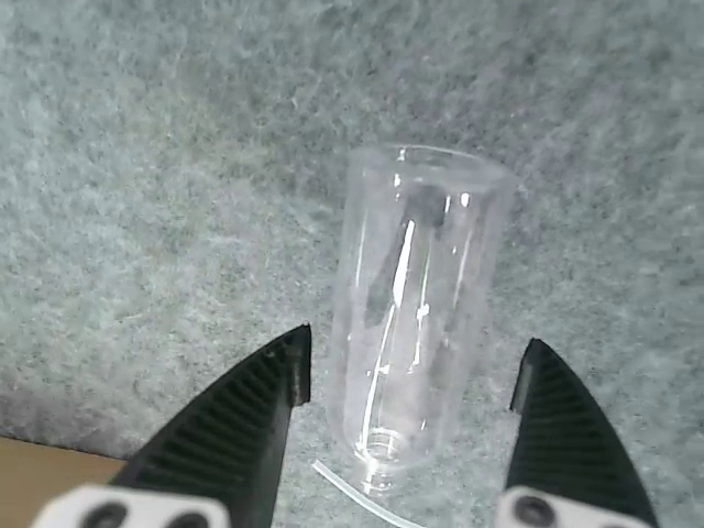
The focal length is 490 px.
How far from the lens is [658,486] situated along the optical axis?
16.7cm

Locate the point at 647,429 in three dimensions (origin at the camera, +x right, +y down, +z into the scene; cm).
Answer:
(9.3, 5.4, 16.3)

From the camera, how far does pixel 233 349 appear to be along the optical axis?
192 mm

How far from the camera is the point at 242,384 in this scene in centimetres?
10.8

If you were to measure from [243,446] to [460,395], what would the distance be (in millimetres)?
100

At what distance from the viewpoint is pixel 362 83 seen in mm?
154

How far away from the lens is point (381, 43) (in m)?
0.150

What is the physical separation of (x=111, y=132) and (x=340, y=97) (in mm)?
86

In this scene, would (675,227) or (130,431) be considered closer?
(675,227)

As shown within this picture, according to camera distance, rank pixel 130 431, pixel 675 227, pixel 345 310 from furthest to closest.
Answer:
1. pixel 130 431
2. pixel 345 310
3. pixel 675 227

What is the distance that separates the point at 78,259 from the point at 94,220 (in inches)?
0.74

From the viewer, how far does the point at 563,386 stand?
0.108 m

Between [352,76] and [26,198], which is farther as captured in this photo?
[26,198]

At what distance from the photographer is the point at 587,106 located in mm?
142

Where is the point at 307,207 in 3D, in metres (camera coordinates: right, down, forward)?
(-0.019, -0.020, 0.169)

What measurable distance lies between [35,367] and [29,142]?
0.327 feet

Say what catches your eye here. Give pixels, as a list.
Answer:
- bare clear bottle (418, 286)

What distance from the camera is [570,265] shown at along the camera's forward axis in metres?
0.155
